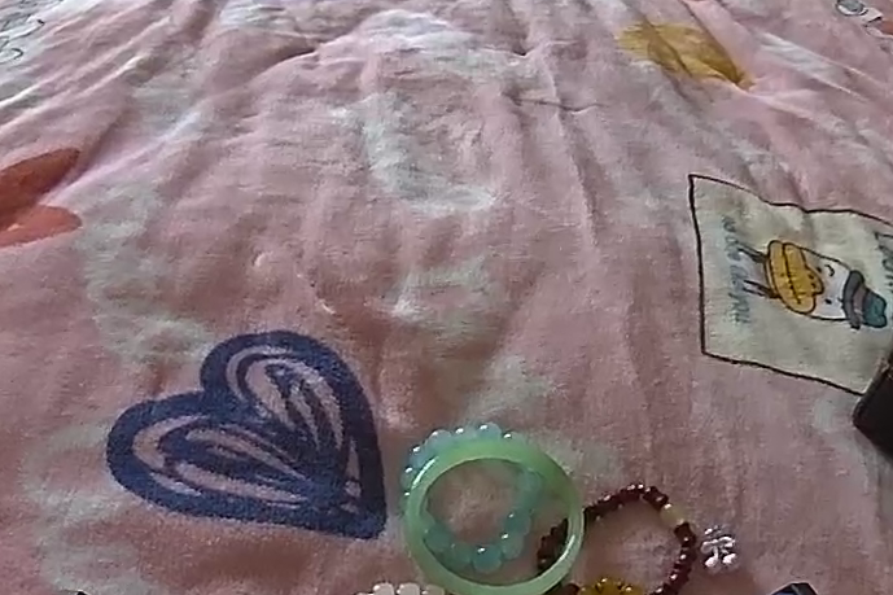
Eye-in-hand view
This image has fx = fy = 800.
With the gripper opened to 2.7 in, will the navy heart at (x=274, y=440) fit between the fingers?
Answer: No
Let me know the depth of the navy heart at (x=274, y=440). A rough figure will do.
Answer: Approx. 14 in
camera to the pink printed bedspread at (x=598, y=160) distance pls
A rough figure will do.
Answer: Approx. 20 in
